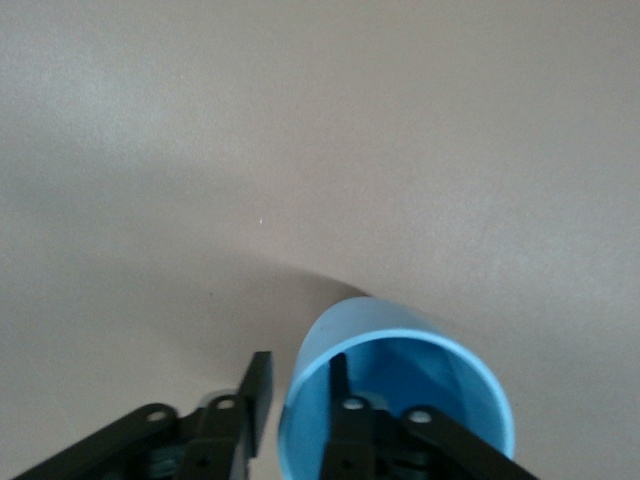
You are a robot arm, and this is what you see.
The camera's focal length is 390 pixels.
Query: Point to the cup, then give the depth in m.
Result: (400,360), 0.21 m
